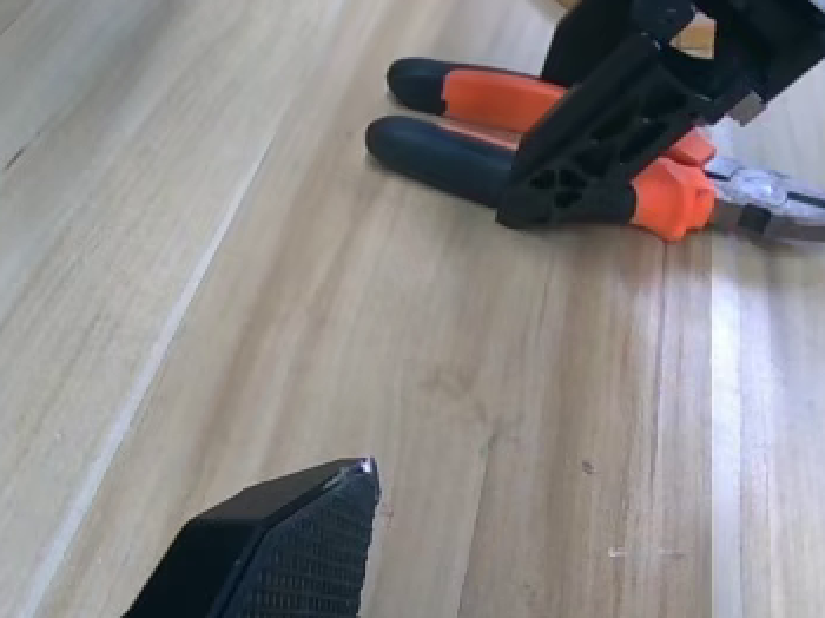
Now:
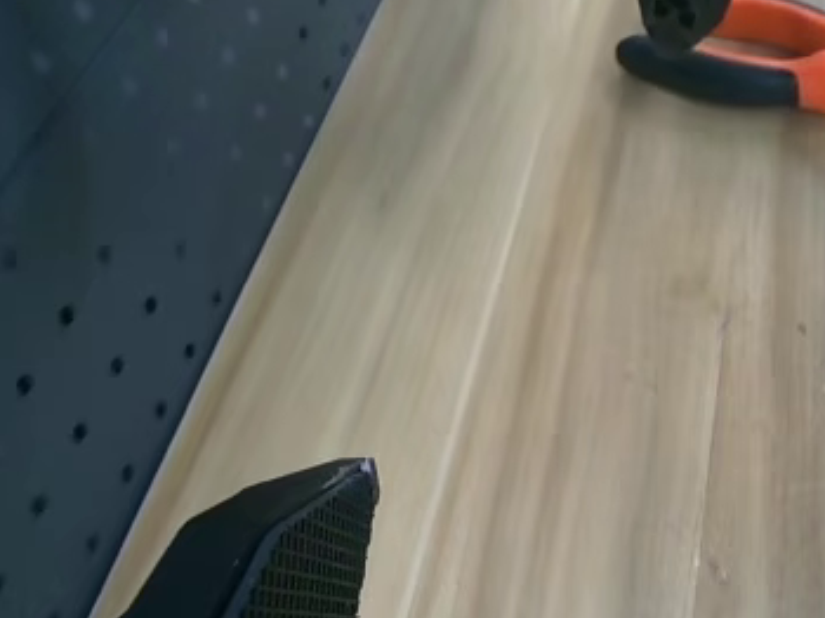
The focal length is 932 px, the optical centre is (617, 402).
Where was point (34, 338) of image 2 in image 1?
out of view
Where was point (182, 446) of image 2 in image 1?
out of view
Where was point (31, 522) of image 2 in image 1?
out of view
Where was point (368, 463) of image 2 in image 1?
on the gripper
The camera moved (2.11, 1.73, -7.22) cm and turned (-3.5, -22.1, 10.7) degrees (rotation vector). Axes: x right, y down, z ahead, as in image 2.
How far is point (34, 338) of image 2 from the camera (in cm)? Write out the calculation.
Match in image 1: out of view, so can't triangulate
Depth ≈ 24.3 cm
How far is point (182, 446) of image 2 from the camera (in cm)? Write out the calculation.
Match in image 1: out of view, so can't triangulate
Depth ≈ 27.9 cm
